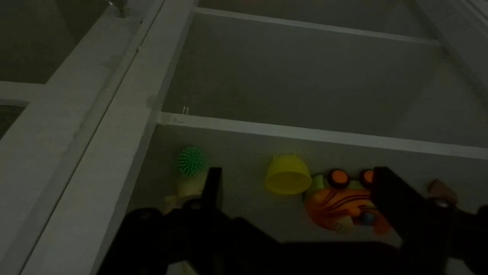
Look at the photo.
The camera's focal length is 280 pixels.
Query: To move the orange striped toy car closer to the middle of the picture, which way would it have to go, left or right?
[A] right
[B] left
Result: [B] left
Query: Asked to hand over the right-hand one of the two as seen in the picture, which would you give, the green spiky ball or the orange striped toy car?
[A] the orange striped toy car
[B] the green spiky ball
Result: [A] the orange striped toy car
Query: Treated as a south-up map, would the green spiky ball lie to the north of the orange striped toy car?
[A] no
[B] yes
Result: [A] no
